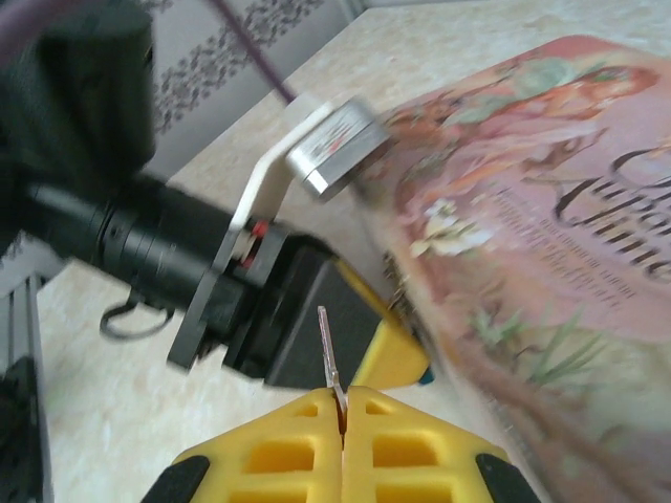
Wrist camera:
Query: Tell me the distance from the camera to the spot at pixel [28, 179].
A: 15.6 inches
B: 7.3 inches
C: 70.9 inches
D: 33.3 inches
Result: B
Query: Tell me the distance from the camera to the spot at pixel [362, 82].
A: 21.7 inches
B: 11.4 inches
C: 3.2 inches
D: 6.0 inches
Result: A
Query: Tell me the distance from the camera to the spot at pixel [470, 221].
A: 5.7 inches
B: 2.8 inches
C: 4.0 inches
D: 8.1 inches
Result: D
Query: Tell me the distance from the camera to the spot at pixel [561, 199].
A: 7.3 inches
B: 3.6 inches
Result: A
